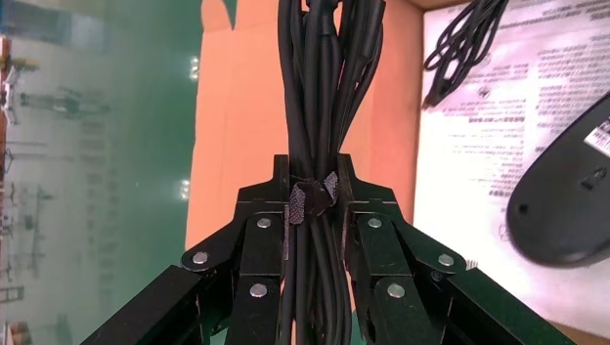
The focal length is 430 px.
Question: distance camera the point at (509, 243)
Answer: ~11 inches

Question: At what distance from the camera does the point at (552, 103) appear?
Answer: ~11 inches

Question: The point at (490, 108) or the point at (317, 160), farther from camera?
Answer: the point at (490, 108)

